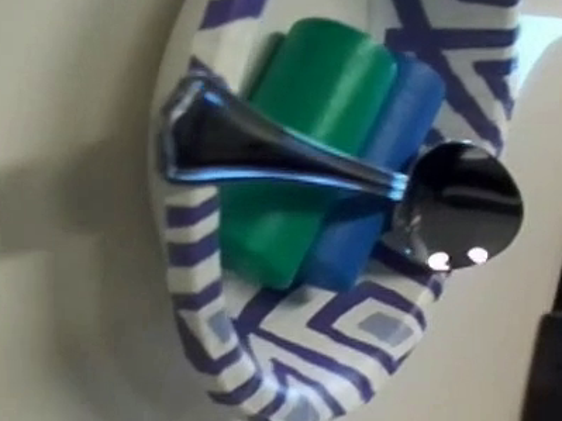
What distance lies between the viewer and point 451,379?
0.440 m

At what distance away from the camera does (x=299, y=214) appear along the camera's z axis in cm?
24.7

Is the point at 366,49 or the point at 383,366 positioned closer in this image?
the point at 366,49

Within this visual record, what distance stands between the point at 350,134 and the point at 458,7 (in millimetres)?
62

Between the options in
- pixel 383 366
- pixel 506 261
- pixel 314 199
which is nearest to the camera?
pixel 314 199

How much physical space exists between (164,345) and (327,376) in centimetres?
4.3

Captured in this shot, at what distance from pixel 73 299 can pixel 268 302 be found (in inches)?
2.67

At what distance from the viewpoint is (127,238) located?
0.769 feet

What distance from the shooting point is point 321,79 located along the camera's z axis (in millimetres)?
246

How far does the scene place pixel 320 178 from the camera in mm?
219

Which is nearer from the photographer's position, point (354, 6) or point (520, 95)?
point (354, 6)

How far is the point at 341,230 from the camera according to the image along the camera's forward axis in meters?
0.269

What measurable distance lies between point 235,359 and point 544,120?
265 millimetres

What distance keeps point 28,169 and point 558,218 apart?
0.344m

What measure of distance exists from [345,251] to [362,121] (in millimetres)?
35

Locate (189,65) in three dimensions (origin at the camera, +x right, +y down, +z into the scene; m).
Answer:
(-0.017, -0.026, 0.187)

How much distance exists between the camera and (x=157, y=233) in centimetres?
24.3

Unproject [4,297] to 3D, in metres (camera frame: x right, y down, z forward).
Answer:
(-0.056, 0.018, 0.204)

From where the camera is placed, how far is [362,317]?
291 millimetres

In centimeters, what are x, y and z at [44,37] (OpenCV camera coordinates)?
(-4.5, -3.4, 19.6)

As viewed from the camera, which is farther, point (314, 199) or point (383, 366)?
point (383, 366)

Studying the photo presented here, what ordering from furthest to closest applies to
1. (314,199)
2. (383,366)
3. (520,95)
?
(520,95) → (383,366) → (314,199)

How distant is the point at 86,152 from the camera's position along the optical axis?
0.215m
